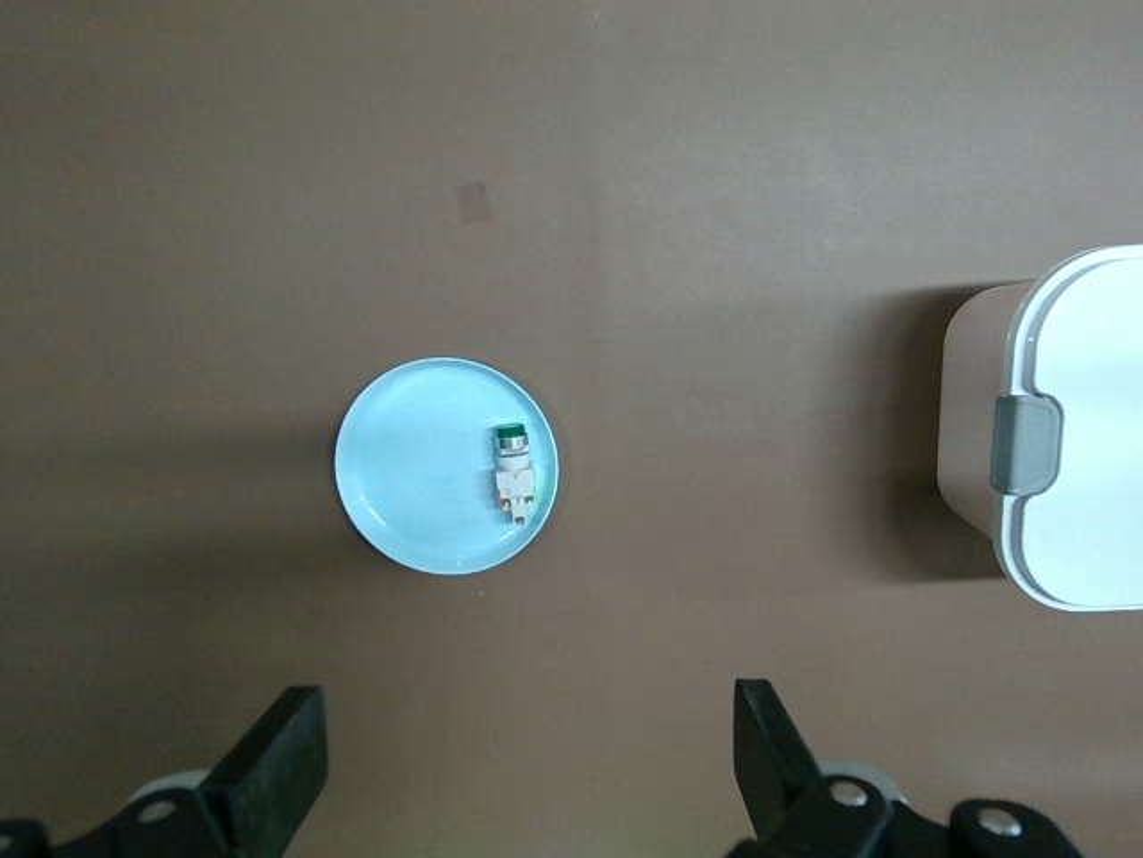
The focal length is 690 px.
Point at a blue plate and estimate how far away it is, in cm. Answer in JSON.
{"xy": [415, 469], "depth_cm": 58.3}
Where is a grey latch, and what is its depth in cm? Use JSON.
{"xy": [1029, 420], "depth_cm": 43.1}
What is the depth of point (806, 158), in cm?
54.4
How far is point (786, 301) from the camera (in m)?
0.566
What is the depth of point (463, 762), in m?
0.643
